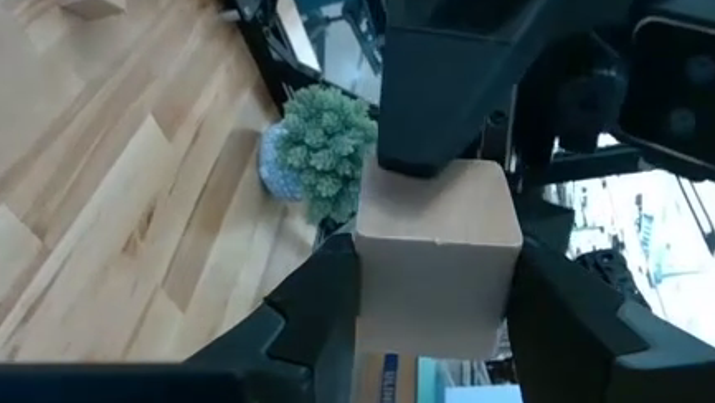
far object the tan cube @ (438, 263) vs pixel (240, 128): pixel (240, 128)
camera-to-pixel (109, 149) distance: 38.5 centimeters
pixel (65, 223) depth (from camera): 34.4 centimeters
